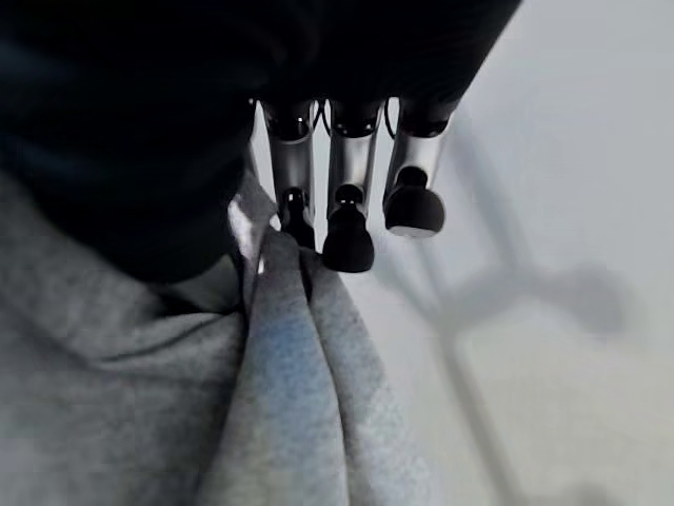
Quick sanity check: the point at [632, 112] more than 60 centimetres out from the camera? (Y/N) N
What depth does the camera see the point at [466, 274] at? About 42 centimetres from the camera.
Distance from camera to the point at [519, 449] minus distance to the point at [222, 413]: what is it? It's 32 centimetres deeper.
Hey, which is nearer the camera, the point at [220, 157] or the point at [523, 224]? The point at [220, 157], it seems.
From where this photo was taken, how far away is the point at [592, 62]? It's about 35 centimetres away.
